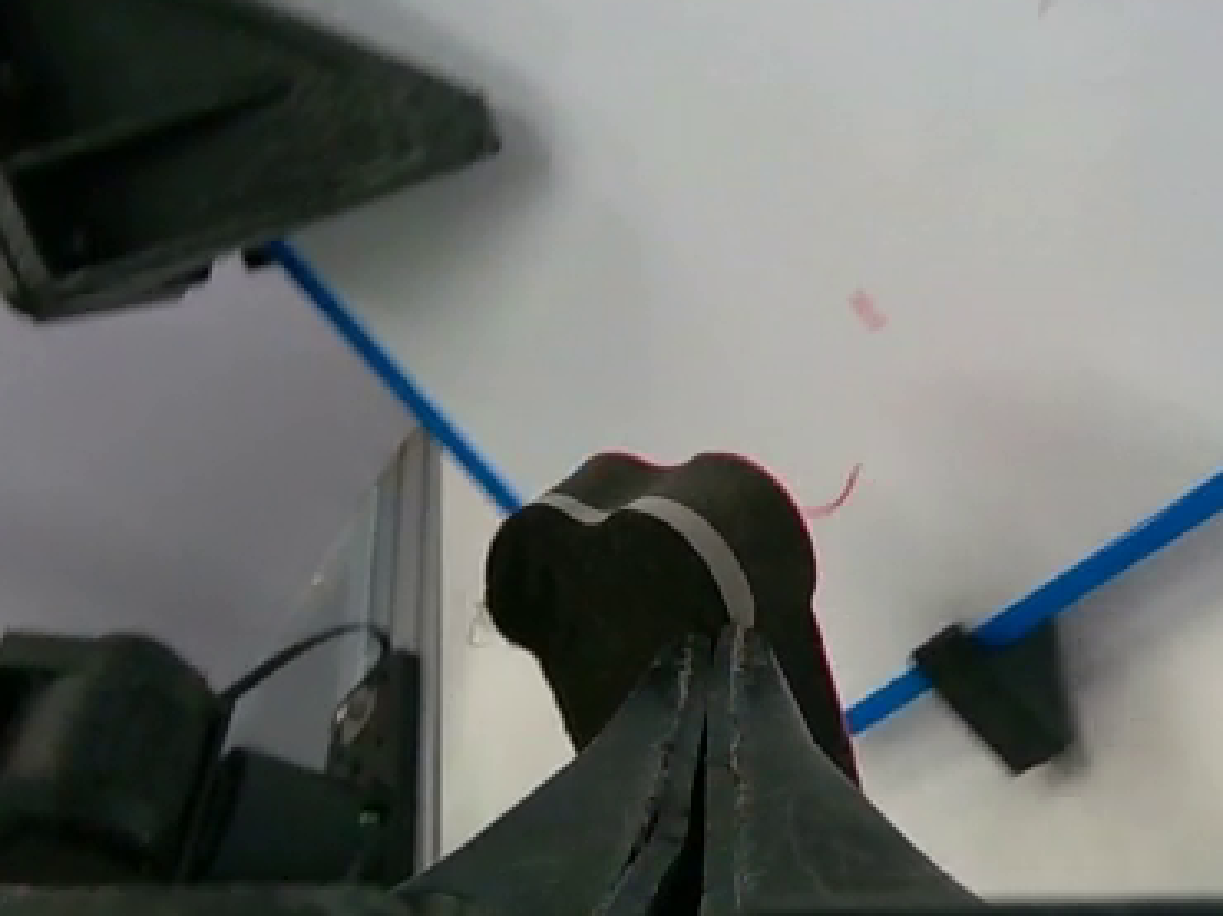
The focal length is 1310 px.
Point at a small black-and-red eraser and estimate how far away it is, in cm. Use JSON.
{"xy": [646, 553], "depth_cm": 14.7}
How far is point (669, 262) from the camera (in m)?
0.25
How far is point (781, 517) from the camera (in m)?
0.16
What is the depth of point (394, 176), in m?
0.23
